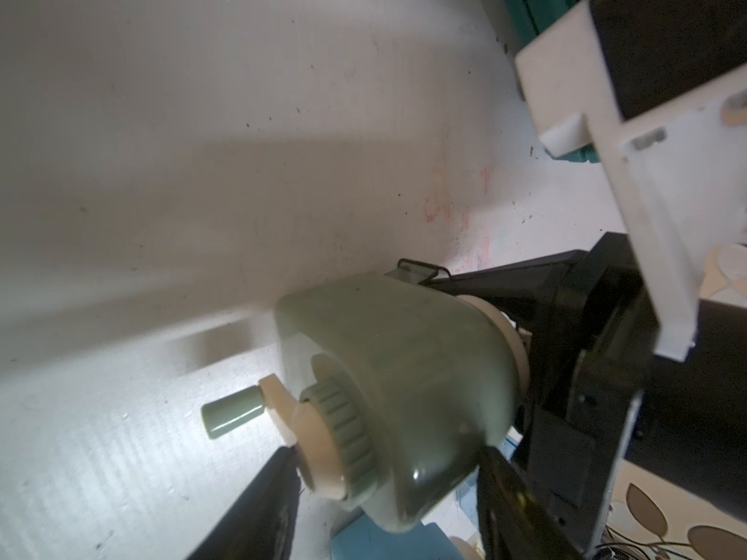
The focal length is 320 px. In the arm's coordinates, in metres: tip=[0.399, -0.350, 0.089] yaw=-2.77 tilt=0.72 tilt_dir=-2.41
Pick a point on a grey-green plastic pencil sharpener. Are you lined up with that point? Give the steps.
Grey-green plastic pencil sharpener: pixel (400, 368)
Where the gripper would land if lowered straight down: (387, 463)
Gap right in the image ≈ 0.000 m
Gap up in the image ≈ 0.031 m
Image right, in the arm's axes = (cos(yaw), sin(yaw)) = (cos(-2.77), sin(-2.77)) = (-0.932, -0.363)
Image up, in the arm's axes = (-sin(yaw), cos(yaw)) = (0.363, -0.932)
Move = gap right · image right + gap up · image up = 0.000 · (-0.932, -0.363) + 0.031 · (0.363, -0.932) = (0.011, -0.029) m
Target = tip + move = (0.399, -0.350) + (0.011, -0.029) = (0.410, -0.379) m
Distance to move = √(0.011² + (-0.029)²) = 0.031 m
Lined up (within 0.02 m)? 0.031 ≥ 0.02, so no
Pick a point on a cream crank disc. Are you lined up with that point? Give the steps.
Cream crank disc: pixel (322, 441)
Where the gripper would land if lowered straight down: (387, 463)
Gap right in the image ≈ -0.020 m
Gap up in the image ≈ 0.017 m
Image right, in the arm's axes = (cos(yaw), sin(yaw)) = (cos(-2.77), sin(-2.77)) = (-0.932, -0.363)
Image up, in the arm's axes = (-sin(yaw), cos(yaw)) = (0.363, -0.932)
Move = gap right · image right + gap up · image up = -0.020 · (-0.932, -0.363) + 0.017 · (0.363, -0.932) = (0.025, -0.009) m
Target = tip + move = (0.399, -0.350) + (0.025, -0.009) = (0.424, -0.359) m
Distance to move = √(0.025² + (-0.009)²) = 0.027 m
Lined up (within 0.02 m)? 0.027 ≥ 0.02, so no
